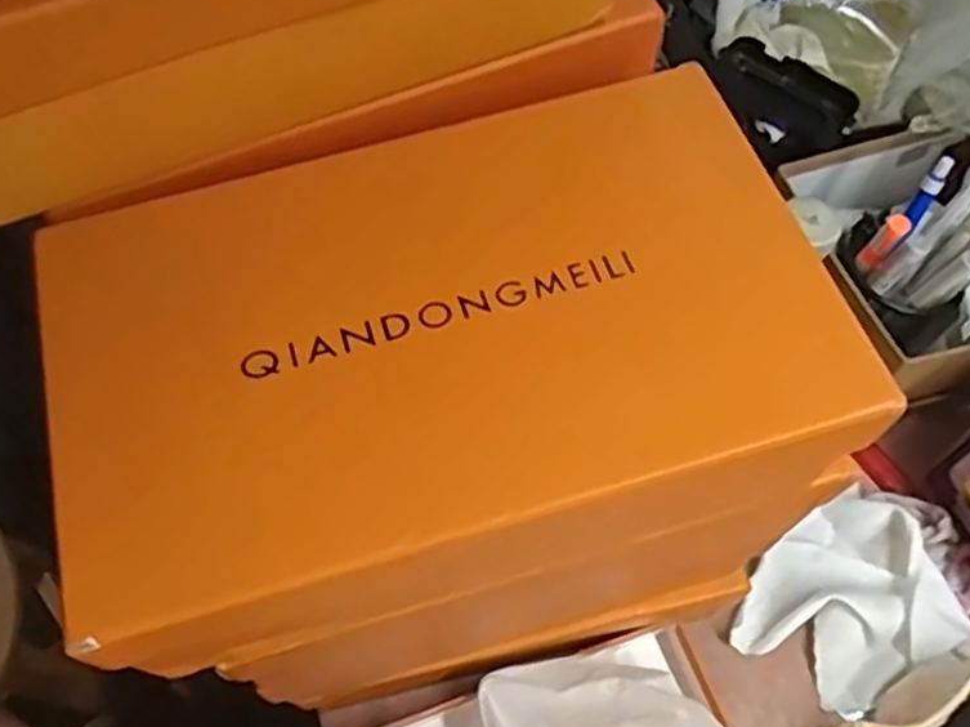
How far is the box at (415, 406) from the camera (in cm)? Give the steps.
Edges: (59, 576), (880, 357)
True size ≈ 34.5 cm
Apparent size = √((880 − 59)² + (576 − 357)²) = 850 px
Focal length ≈ 860 px
Distance = focal length × true size ÷ apparent size = 860 × 34.5 ÷ 850 = 34.9 cm
